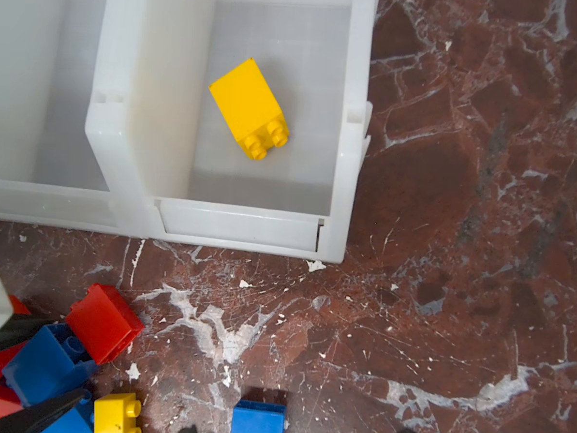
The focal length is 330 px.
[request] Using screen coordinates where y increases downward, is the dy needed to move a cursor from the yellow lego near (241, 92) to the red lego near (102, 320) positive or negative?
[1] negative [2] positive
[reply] 2
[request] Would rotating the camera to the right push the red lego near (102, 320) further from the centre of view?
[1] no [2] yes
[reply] 2
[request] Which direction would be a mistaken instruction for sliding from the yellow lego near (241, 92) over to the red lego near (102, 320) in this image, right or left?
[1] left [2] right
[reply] 2
